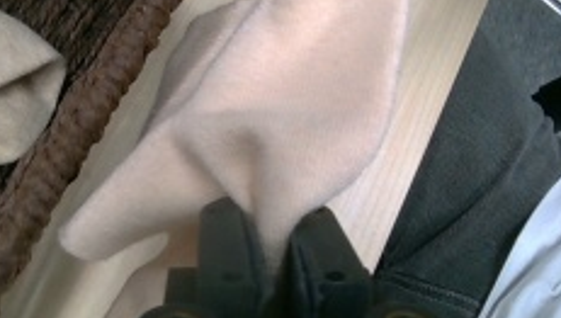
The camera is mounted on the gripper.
[INFO] farther of point x=537, y=139 and the sock seen at x=280, y=98: point x=537, y=139
[INFO] point x=431, y=229 camera distance (m): 0.403
[INFO] point x=528, y=270 z-depth (m): 0.381
[INFO] viewer distance to point x=421, y=243 (m): 0.406
[INFO] point x=496, y=290 depth value (m): 0.373
[INFO] point x=312, y=103 depth value (m): 0.097
[INFO] point x=411, y=54 range from camera (m): 0.306
